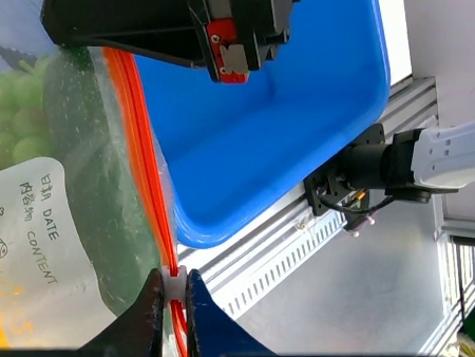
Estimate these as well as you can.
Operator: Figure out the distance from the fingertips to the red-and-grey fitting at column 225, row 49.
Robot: about 7.8 cm
